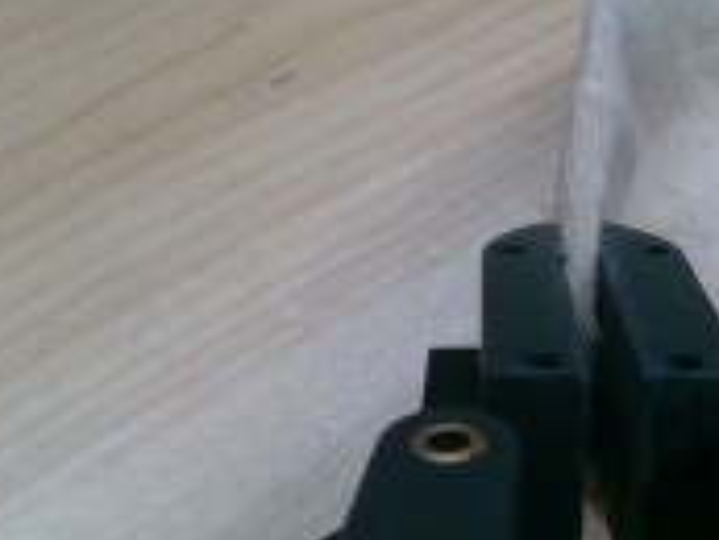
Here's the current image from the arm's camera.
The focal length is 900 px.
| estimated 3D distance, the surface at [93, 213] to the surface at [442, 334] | 7.5 centimetres. |
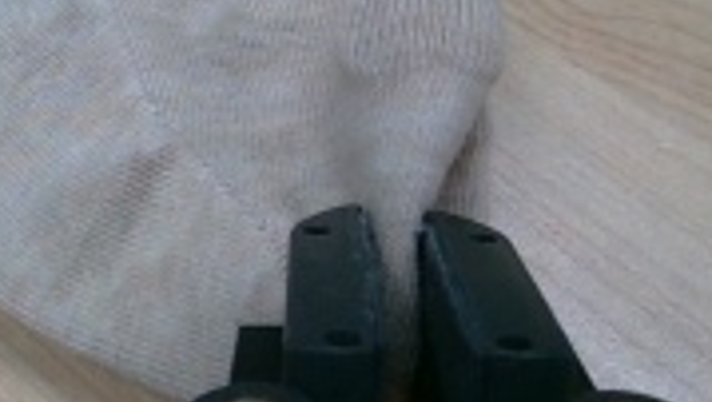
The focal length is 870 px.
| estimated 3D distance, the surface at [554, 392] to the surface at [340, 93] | 5.3 centimetres. |
